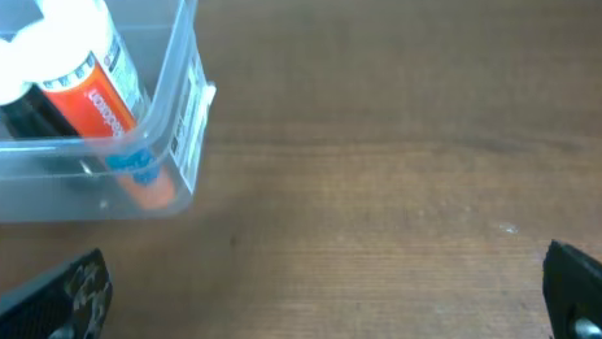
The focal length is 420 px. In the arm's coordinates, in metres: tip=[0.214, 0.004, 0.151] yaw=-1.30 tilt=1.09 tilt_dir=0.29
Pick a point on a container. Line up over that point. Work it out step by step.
Container: pixel (11, 190)
Where the gripper would land: below the picture
Gap right in the picture ≈ -0.176 m
Gap up in the picture ≈ 0.083 m
Picture right, in the arm's axes = (cos(yaw), sin(yaw)) = (cos(-1.30), sin(-1.30)) = (0.267, -0.964)
Picture up, in the arm's axes = (-sin(yaw), cos(yaw)) = (0.964, 0.267)
Move = gap right * picture right + gap up * picture up = -0.176 * (0.267, -0.964) + 0.083 * (0.964, 0.267) = (0.033, 0.192) m
Goal = tip + move = (0.214, 0.004) + (0.033, 0.192) = (0.247, 0.196) m
Length of the move = sqrt(0.033^2 + 0.192^2) = 0.195 m
Lined up before moving (within 0.02 m)? 0.195 >= 0.02, so no
